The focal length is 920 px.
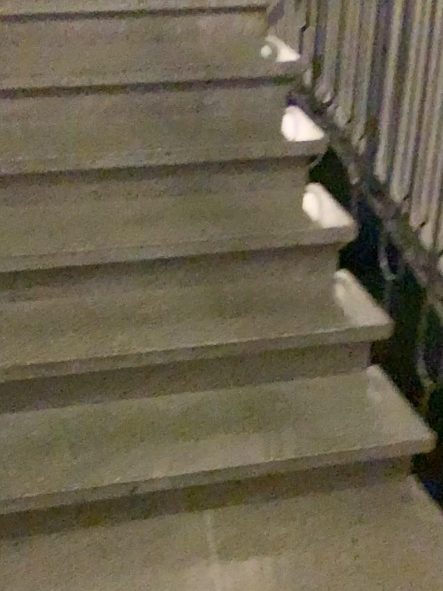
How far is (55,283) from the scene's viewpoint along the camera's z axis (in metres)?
2.51

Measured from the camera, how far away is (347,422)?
2.32 meters

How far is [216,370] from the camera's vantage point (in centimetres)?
244

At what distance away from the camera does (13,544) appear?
81.6 inches

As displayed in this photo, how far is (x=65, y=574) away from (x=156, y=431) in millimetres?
427

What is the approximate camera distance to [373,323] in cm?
248

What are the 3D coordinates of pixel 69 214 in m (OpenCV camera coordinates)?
(-0.43, -0.23, 2.59)

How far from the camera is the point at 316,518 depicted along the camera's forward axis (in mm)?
2195

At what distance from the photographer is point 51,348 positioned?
2.34 m

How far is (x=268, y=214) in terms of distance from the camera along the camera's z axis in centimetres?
267

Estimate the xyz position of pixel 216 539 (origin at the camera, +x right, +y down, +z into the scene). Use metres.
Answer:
(-0.01, 0.57, 2.11)

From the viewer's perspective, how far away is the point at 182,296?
98.0 inches

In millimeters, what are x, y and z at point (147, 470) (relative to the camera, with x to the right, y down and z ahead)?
(-171, 404, 2110)
